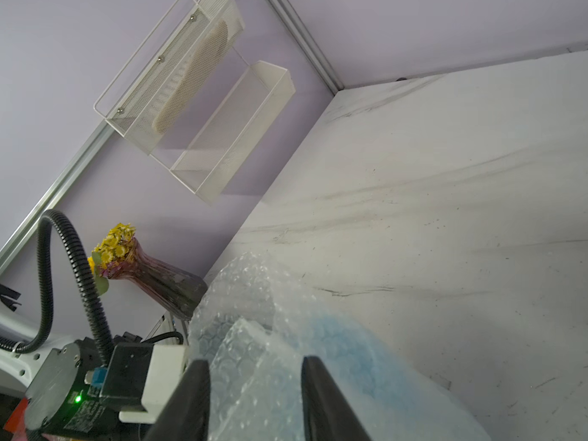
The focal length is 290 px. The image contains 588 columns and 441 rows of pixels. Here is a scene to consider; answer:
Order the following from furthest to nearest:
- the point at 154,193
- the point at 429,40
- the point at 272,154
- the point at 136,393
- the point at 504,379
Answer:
1. the point at 272,154
2. the point at 154,193
3. the point at 429,40
4. the point at 504,379
5. the point at 136,393

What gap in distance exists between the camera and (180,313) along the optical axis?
2.146ft

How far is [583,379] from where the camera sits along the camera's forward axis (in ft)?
0.90

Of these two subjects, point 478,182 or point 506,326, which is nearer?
point 506,326

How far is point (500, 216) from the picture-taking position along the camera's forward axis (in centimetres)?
38.3

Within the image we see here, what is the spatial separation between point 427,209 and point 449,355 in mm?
190

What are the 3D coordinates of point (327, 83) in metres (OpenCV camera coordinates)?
(0.093, -0.373, 0.846)

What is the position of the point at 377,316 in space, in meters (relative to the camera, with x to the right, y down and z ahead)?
(0.107, 0.118, 0.404)

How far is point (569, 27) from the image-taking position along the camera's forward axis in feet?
1.48

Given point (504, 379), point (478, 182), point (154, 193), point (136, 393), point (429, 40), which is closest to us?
point (136, 393)

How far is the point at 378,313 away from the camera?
1.327 feet

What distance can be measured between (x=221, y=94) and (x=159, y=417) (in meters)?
0.72

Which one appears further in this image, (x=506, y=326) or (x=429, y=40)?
(x=429, y=40)

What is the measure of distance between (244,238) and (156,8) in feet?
1.73

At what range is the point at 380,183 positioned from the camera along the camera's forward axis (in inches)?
21.13

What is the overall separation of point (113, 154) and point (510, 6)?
75.7cm

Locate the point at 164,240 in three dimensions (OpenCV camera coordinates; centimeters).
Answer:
(-34.0, 4.9, 70.3)

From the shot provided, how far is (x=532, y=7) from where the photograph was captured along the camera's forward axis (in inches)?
17.93

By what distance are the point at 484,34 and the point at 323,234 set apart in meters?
0.41

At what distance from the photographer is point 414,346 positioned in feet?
1.17

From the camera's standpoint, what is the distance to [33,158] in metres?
0.52

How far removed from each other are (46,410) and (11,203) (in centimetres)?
54.8

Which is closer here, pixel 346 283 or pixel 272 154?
pixel 346 283
